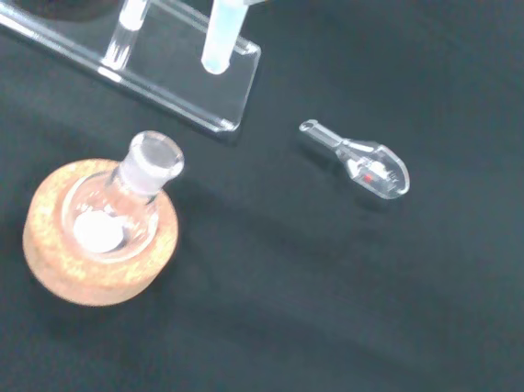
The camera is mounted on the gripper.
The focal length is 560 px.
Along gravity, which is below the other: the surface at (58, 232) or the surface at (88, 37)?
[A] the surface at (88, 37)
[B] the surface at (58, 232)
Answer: [A]
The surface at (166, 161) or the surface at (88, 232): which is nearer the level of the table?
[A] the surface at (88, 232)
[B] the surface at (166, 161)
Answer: [A]
